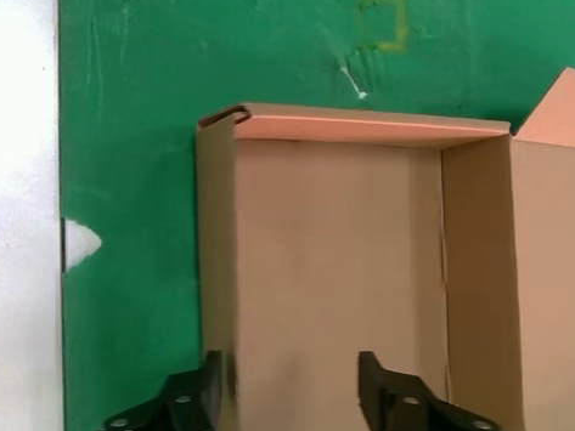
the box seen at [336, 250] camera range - 29 cm
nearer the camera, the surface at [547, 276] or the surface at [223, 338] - the surface at [223, 338]
